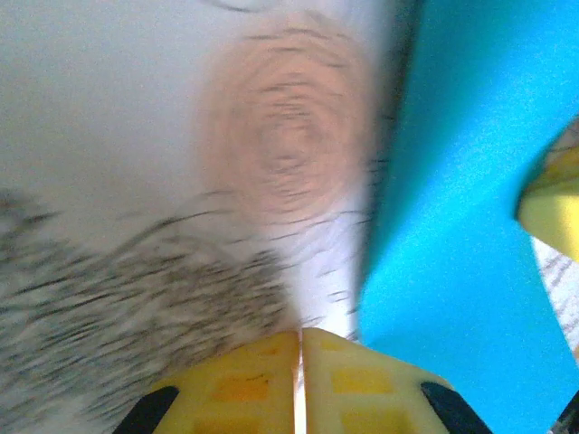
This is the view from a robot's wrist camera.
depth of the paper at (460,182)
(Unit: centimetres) 10.2cm from the camera.
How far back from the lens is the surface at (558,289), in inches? Close to 8.1in.
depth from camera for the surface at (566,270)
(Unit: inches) Looks like 7.9in.
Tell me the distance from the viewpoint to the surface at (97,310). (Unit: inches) About 2.4in from the camera.
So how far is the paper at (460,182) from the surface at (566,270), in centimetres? About 15.4cm, straight-line.
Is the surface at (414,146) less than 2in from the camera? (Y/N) N
